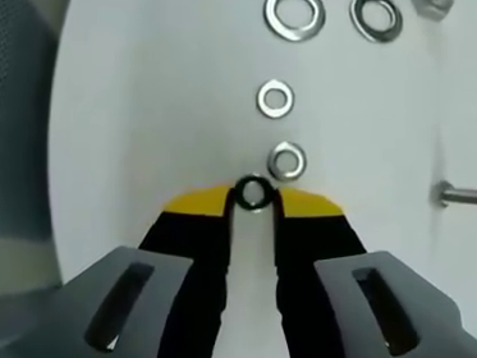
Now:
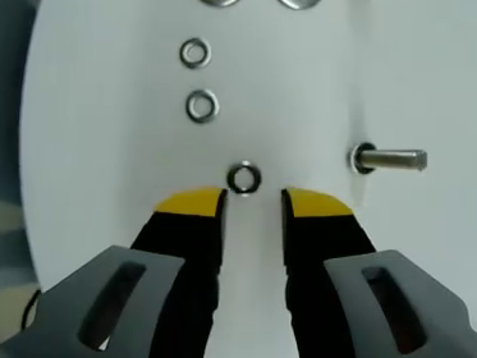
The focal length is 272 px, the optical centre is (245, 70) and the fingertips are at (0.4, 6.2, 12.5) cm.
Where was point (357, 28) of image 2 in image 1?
[434, 62]
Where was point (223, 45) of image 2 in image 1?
[305, 84]
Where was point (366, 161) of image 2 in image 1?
[448, 199]
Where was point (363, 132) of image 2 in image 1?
[443, 169]
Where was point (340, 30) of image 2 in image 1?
[419, 63]
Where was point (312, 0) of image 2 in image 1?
[392, 32]
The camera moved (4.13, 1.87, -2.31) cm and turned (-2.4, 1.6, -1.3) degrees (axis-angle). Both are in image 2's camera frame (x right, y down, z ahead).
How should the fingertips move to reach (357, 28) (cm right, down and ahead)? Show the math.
In image 1: (434, 62)
Lens distortion: too large to triangulate
Depth by eye ≈ 16.7 cm
Right of the camera ≈ 7.4 cm
Down from the camera ≈ -2.8 cm
Offset = (right, down, depth) - fingertips = (7.4, -2.8, 16.7) - (0.4, 6.2, 12.5) = (7.0, -9.0, 4.2) cm
Would closing now pinch that exact spot? no
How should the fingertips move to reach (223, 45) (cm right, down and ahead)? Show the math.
In image 1: (305, 84)
Lens distortion: small
Corrected for the turn = (305, 84) rotated by (2.4, -1.6, 1.3) degrees = (297, 74)
Shift in x = 297 - 223 = 74 px
Pixels from centre = 297 - 245 = 52 px
Depth = (focal length × move right - pixels from centre × move ahead) / shift = (272 × 4.13 - 52 × (-2.31)) / 74 = (1123.36 - (-120.12)) / 74 = 1243.48 / 74 = 16.8 cm
Right of the camera = (x - centre x) × depth / focal length = (223 - 245) × 16.8 / 272 = -1.4 cm
Down from the camera = (y - centre y) × depth / focal length = (45 - 70) × 16.8 / 272 = -1.5 cm
Offset = (right, down, depth) - fingertips = (-1.4, -1.5, 16.8) - (0.4, 6.2, 12.5) = (-1.8, -7.7, 4.3) cm
Would closing now pinch that exact spot? no
